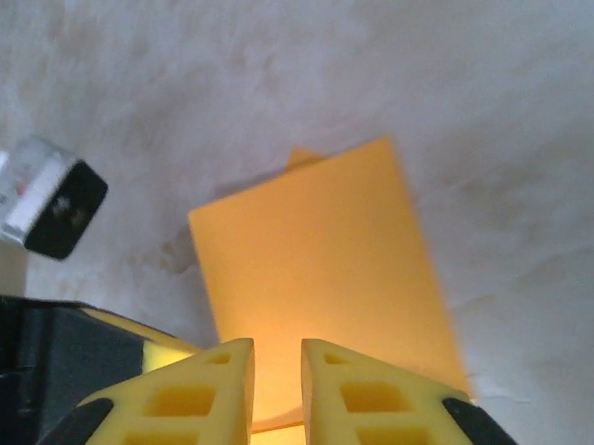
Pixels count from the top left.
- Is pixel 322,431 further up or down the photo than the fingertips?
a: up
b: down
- b: down
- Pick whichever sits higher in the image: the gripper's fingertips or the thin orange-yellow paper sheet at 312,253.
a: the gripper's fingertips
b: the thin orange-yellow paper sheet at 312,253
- b: the thin orange-yellow paper sheet at 312,253
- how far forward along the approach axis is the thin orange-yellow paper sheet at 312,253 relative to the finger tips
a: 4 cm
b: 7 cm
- b: 7 cm
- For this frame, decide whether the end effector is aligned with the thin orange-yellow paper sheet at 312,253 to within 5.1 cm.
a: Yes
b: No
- a: Yes
